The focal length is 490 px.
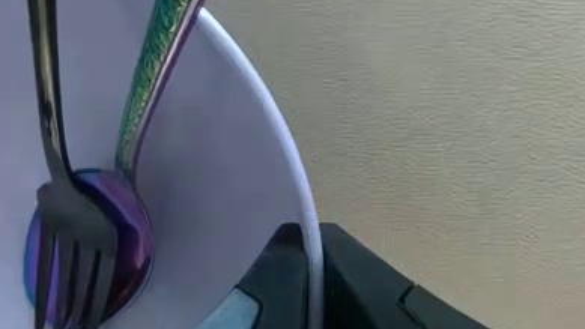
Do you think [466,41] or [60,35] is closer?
[60,35]

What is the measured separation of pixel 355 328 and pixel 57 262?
102mm

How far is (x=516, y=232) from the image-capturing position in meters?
0.168

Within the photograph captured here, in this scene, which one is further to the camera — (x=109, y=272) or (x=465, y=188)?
(x=465, y=188)

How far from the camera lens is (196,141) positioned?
0.122 m

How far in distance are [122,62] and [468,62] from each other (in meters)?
0.112

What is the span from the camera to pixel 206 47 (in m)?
0.104

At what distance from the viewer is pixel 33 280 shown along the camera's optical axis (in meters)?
0.144

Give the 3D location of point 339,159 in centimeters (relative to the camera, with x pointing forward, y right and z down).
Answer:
(17.6, 1.6, -0.2)

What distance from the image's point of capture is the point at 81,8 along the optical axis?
10.9cm

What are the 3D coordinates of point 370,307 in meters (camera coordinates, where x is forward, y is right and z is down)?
(0.069, 0.011, 0.020)

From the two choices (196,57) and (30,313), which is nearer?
(196,57)

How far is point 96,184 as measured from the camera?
0.132 meters

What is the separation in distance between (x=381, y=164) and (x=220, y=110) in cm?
7.8

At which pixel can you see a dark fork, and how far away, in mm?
(51,125), 118 mm

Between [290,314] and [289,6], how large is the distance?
0.134m

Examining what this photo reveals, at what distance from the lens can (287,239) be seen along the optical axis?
9.5 centimetres

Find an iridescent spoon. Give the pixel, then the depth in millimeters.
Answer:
(163, 42), 98 millimeters

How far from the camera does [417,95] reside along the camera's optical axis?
0.170 metres
